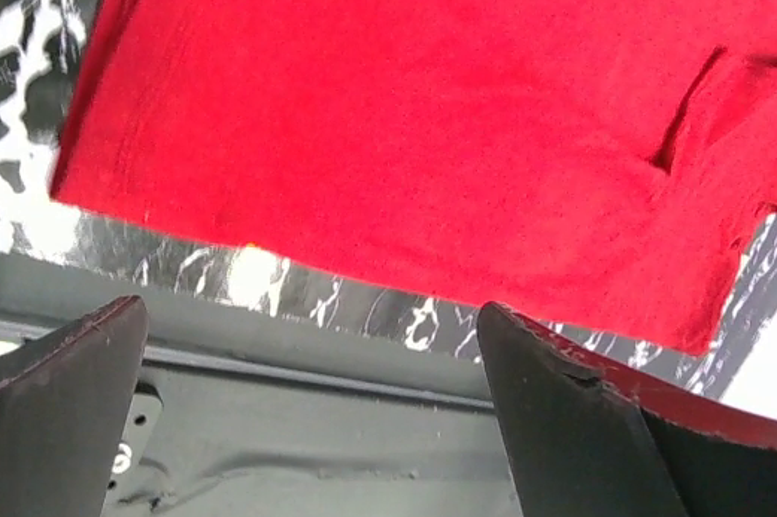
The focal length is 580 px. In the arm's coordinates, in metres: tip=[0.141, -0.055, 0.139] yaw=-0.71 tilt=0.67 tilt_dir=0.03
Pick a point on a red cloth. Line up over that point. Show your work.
Red cloth: pixel (458, 87)
Spot straight below the gripper: (166, 169)
Gap right in the picture ~ 0.164 m
Gap up in the picture ~ 0.021 m
Picture right, in the arm's axes = (cos(yaw), sin(yaw)) = (cos(-0.71), sin(-0.71)) = (0.758, -0.652)
Picture up, in the arm's axes = (-sin(yaw), cos(yaw)) = (0.652, 0.758)
Move = gap right * picture right + gap up * picture up = 0.164 * (0.758, -0.652) + 0.021 * (0.652, 0.758) = (0.138, -0.091) m
Target = tip + move = (0.141, -0.055) + (0.138, -0.091) = (0.279, -0.146) m
Length of the move = sqrt(0.138**2 + (-0.091)**2) = 0.165 m
Lined up before moving (within 0.02 m)? 0.165 >= 0.02, so no
